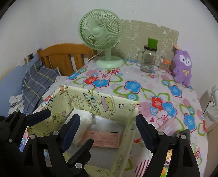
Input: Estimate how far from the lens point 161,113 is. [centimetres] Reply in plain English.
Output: Point 161,113 sits about 24.3 centimetres away.
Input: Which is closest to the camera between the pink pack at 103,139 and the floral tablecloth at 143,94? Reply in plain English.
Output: That would be the pink pack.
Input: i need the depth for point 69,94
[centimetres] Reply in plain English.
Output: Approximately 21.5 centimetres.
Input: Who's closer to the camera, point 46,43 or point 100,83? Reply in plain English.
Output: That's point 100,83.
